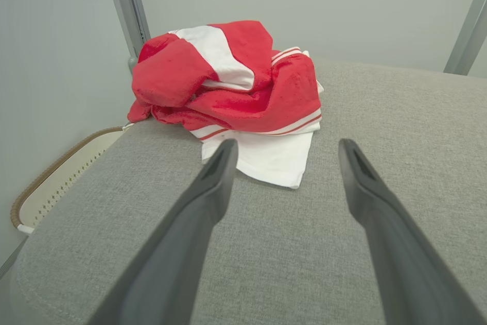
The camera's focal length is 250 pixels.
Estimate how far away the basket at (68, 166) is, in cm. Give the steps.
Physical size: about 26.9 cm
Edges: (14, 225), (102, 130)
Size in the image = sqrt((102 - 14)^2 + (225 - 130)^2) = 129 px
Depth = focal length * physical size / size in the image = 250 * 26.9 / 129 = 52.1 cm
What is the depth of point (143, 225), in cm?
21.3
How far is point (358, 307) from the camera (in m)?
0.17
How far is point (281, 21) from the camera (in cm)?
75.7
